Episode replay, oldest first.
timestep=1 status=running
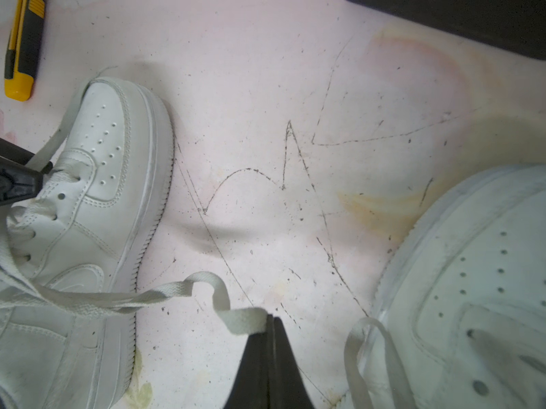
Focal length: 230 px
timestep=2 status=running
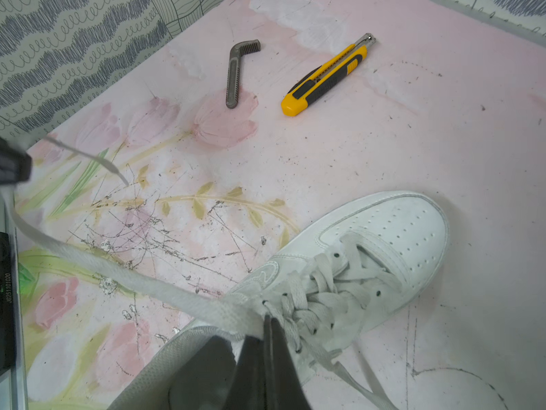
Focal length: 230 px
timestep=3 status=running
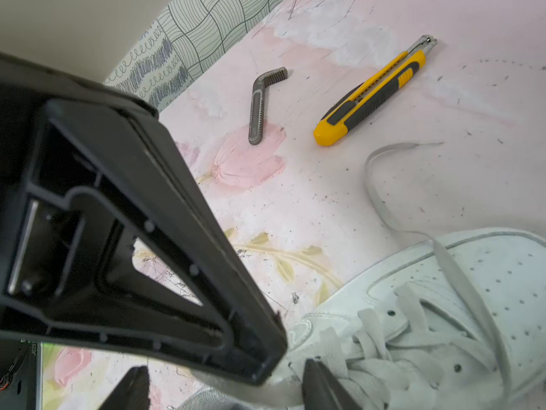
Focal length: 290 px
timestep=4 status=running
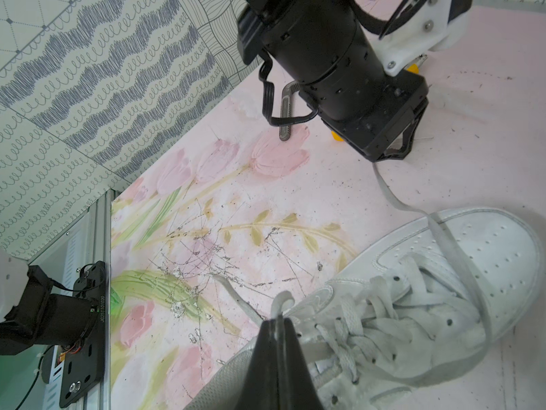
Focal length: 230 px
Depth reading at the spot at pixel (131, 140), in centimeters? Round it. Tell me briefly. Depth: 54 centimeters.
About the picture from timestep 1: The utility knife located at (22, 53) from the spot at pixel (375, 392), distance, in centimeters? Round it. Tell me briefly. 44 centimeters or so.
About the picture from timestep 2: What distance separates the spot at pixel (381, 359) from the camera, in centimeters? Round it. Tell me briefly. 21 centimeters from the camera.
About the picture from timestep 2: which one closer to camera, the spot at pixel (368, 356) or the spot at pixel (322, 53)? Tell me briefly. The spot at pixel (368, 356), I think.
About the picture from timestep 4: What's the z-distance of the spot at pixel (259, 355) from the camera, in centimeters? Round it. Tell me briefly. About 7 centimeters.
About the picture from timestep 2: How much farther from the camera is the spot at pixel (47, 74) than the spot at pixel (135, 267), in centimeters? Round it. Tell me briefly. 12 centimeters, approximately.
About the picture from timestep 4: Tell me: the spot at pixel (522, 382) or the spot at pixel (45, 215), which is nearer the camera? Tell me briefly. The spot at pixel (522, 382).
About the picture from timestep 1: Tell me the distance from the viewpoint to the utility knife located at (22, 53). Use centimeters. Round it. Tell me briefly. Roughly 25 centimeters.
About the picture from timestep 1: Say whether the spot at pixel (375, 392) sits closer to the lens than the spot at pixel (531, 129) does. yes
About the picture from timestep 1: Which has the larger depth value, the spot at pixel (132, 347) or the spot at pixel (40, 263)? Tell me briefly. Farther: the spot at pixel (132, 347)
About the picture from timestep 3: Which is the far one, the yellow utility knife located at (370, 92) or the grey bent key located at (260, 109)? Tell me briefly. Probably the grey bent key.
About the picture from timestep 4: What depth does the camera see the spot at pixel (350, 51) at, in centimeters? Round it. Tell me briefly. The spot at pixel (350, 51) sits about 16 centimeters away.
